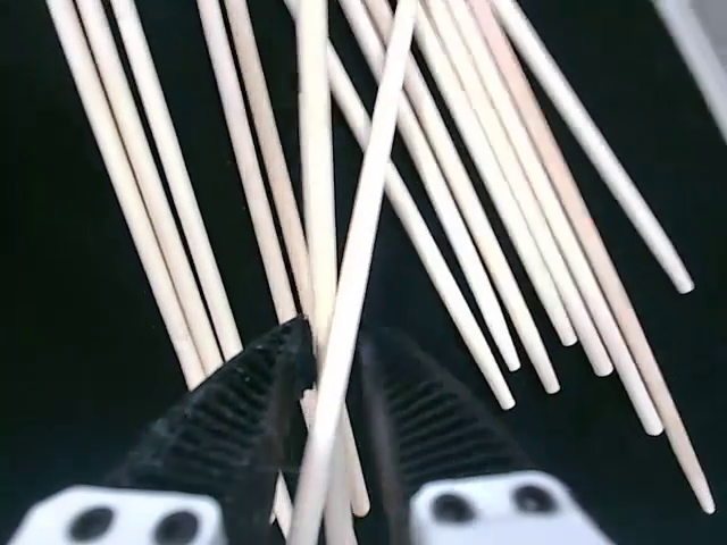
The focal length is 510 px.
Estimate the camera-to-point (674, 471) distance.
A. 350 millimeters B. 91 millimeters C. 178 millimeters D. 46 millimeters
C. 178 millimeters
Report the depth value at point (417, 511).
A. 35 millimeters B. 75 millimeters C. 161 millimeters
B. 75 millimeters
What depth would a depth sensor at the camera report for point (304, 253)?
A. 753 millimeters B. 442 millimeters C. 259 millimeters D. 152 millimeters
D. 152 millimeters
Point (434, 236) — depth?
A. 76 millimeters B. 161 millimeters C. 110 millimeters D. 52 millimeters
B. 161 millimeters
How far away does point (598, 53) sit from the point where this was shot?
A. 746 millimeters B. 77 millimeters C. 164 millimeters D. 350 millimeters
C. 164 millimeters
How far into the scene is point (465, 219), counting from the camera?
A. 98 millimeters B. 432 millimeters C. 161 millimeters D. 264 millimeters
C. 161 millimeters
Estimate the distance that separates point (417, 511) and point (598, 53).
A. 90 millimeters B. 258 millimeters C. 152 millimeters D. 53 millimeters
C. 152 millimeters
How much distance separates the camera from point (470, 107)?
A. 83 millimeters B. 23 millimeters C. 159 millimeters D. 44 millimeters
C. 159 millimeters
